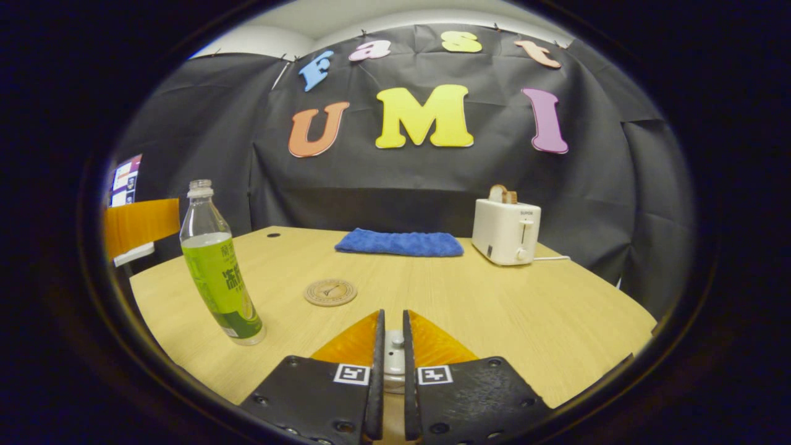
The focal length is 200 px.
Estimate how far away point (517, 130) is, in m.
0.500
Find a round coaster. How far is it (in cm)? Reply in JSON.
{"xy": [330, 292], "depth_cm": 30.7}
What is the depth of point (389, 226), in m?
0.725
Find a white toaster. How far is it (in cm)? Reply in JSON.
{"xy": [507, 221], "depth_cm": 40.2}
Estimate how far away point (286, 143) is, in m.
0.777
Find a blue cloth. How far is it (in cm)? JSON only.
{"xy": [416, 245], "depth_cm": 55.2}
